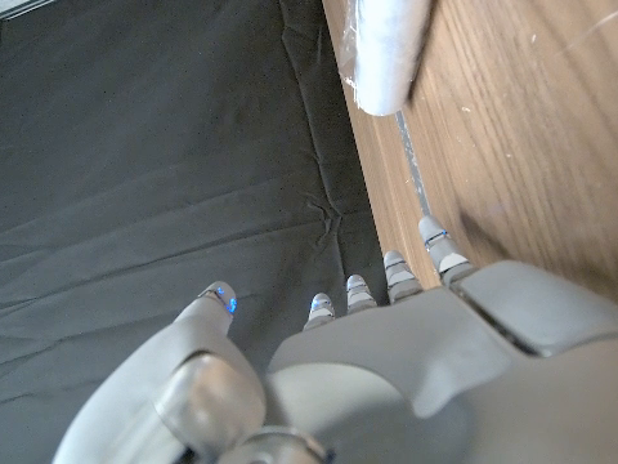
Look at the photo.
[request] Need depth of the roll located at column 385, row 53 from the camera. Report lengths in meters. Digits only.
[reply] 0.193
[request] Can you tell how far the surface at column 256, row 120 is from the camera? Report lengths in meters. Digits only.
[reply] 0.615
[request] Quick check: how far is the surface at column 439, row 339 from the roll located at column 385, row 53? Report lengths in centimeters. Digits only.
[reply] 18.8
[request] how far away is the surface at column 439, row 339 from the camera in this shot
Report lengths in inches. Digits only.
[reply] 2.3
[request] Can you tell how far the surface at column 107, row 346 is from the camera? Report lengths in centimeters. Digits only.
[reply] 54.5
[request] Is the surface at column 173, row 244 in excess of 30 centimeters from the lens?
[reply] yes
